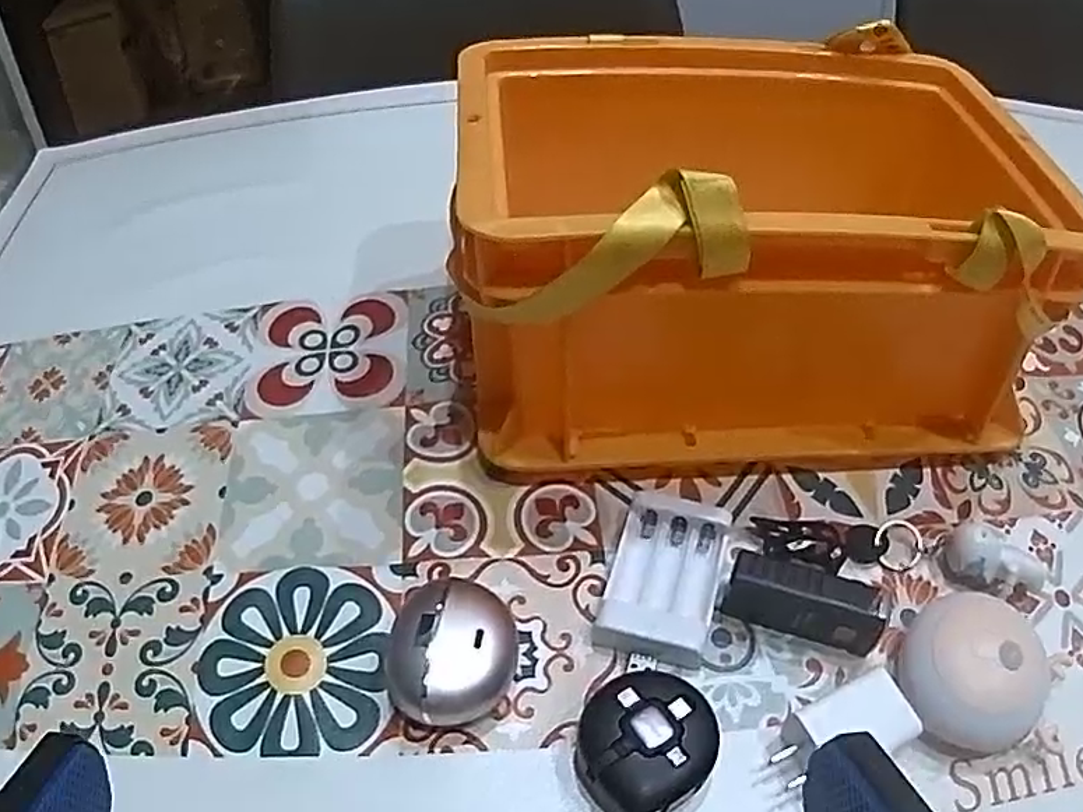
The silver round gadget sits 33.4 cm from the camera.
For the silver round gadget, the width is 5.1 cm.
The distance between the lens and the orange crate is 35.5 cm.
